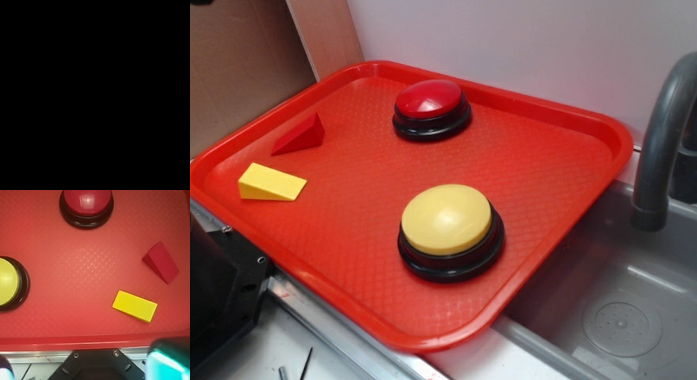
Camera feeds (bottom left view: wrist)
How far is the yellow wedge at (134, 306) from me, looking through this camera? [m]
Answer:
Roughly 0.279m.
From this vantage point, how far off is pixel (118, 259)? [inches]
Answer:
Roughly 11.9in.
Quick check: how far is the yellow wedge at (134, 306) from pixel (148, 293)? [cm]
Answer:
Roughly 3.8cm.
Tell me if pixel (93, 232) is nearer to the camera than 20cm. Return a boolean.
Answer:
False
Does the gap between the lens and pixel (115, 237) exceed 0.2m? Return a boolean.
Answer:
True
